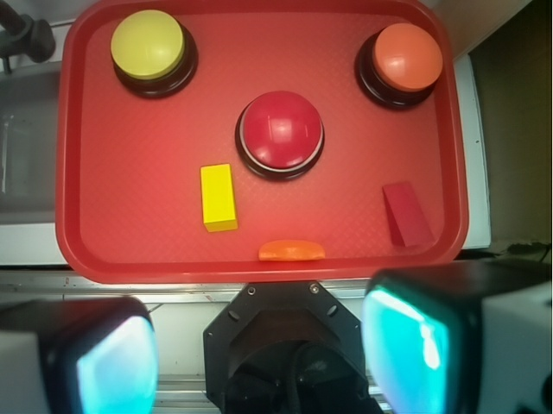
The distance from the red tray at (346, 250) to the yellow button at (149, 45) is two hundred eighty-two millimetres.
Between point (14, 81) and point (192, 153), the distance is two hundred forty-five millimetres.
Relative to the camera, point (214, 39) sits at a depth of three hundred one millimetres.
